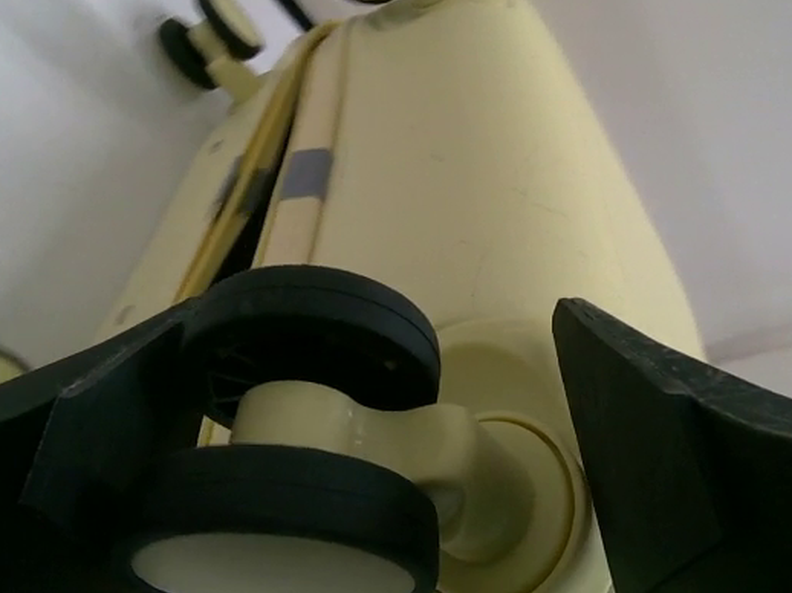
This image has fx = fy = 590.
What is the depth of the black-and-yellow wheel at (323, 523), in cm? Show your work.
True span ≈ 4.5 cm
Edge pixels: (132, 523), (436, 523)
Apparent span = 436 - 132 = 304 px
Depth = focal length · true span / apparent span = 590 · 4.5 / 304 = 8.7 cm
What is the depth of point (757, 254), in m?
0.786
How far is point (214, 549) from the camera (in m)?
0.084
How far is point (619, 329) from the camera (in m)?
0.115
